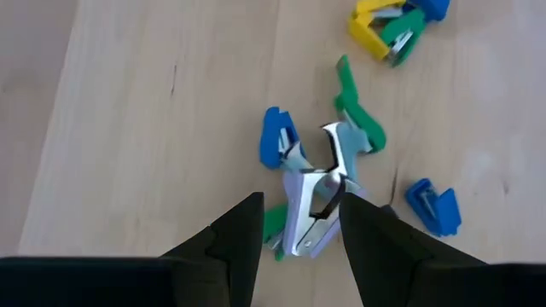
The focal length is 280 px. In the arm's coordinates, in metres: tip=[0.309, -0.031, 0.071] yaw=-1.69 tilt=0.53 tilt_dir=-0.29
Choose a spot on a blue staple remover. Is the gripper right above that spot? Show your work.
Blue staple remover: at (435, 208)
Where the gripper would land: (281, 205)
Offset right in the picture ≈ 0.102 m
Offset up in the picture ≈ -0.003 m
Picture right, in the arm's axes = (cos(yaw), sin(yaw)) = (cos(-1.69), sin(-1.69)) = (-0.119, -0.993)
Picture up, in the arm's axes = (-sin(yaw), cos(yaw)) = (0.993, -0.119)
Move = offset right × picture right + offset up × picture up = 0.102 × (-0.119, -0.993) + (-0.003) × (0.993, -0.119) = (-0.015, -0.101) m
Target = tip + move = (0.309, -0.031) + (-0.015, -0.101) = (0.294, -0.132) m
Distance to move = √((-0.015)² + (-0.101)²) = 0.102 m
Lined up (within 0.02 m)? 0.102 ≥ 0.02, so no
